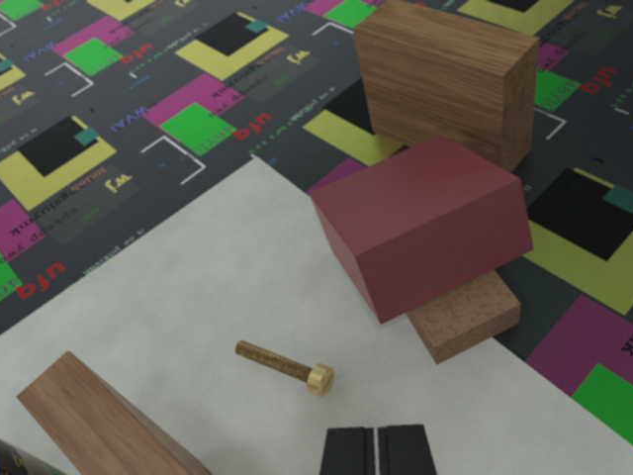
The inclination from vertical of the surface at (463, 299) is 90°.
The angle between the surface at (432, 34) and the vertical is 90°.
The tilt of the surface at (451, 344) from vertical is 1°.
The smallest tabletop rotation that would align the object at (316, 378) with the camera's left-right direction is 29°.
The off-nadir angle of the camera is 41°.
